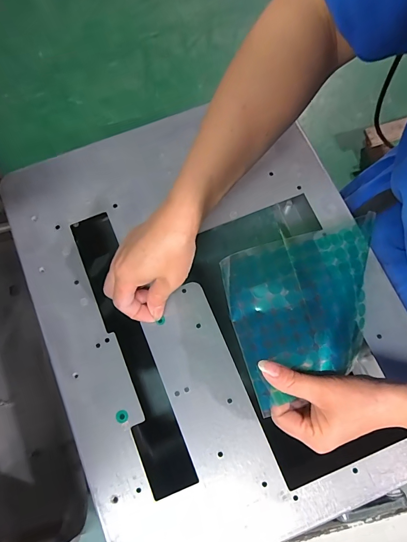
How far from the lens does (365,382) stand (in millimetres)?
241

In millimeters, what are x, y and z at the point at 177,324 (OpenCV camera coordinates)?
(-25, 57, 332)

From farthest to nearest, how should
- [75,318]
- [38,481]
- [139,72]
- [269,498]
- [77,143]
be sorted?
[139,72]
[77,143]
[38,481]
[75,318]
[269,498]

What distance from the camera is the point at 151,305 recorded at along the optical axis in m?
0.320

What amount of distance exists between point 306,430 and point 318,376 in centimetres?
4.3

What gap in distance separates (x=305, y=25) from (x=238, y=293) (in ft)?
0.663

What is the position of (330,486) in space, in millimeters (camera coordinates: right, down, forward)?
(115, 195, 266)

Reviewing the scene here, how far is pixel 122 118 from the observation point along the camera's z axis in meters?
1.560

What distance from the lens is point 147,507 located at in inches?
10.46

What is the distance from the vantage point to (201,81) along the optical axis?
1.649 meters

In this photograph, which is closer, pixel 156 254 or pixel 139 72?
pixel 156 254

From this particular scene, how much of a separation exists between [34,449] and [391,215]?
51.1 cm

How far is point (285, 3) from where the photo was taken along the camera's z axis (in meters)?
0.281

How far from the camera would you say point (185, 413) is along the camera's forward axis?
29.6 cm

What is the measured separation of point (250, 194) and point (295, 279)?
13.7 cm

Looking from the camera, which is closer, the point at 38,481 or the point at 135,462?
the point at 135,462

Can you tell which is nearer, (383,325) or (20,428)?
(383,325)

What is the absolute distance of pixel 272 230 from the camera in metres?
0.510

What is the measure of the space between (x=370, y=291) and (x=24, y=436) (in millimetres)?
466

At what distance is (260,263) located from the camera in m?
0.291

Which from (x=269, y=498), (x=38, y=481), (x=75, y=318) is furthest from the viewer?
(x=38, y=481)

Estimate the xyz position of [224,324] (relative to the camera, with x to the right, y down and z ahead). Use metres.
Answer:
(0.031, 0.082, 0.476)

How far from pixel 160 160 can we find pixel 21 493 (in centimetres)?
44.9
